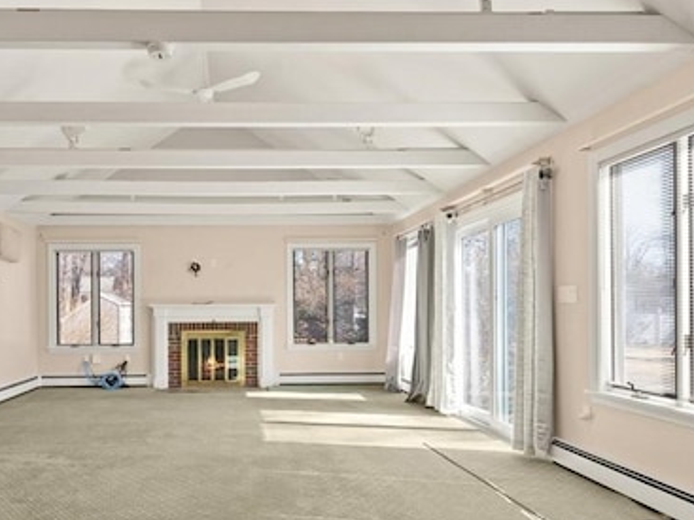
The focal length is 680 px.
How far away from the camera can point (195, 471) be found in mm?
4620

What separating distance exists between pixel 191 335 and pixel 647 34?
7.75 metres

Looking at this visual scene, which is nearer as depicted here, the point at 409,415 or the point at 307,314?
the point at 409,415

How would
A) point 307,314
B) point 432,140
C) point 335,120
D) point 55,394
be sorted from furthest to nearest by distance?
1. point 307,314
2. point 55,394
3. point 432,140
4. point 335,120

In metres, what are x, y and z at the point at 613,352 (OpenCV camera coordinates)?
(1.76, 0.64, 4.83)

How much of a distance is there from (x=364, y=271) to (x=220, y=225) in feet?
7.76

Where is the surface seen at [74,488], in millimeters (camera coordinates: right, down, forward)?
(-1733, 1460, 4065)

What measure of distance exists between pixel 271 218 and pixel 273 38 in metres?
6.65

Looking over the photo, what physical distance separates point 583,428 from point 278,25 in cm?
345

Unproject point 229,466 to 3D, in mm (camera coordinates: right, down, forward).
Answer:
(-854, 1506, 4808)

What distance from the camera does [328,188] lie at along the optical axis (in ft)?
25.6

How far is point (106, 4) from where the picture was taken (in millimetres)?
5346

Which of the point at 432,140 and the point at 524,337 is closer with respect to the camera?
the point at 524,337

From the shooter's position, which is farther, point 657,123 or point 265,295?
point 265,295

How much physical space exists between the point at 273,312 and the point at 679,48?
7367 millimetres

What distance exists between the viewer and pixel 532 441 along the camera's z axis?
546 cm

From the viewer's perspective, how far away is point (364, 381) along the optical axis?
10669 millimetres

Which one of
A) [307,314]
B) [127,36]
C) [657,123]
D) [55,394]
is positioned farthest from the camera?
[307,314]

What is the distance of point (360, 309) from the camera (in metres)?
10.8

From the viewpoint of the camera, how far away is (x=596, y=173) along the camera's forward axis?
4.99 metres

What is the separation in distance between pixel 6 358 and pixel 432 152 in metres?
6.08

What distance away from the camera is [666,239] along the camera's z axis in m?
4.33

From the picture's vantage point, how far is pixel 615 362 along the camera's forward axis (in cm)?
481
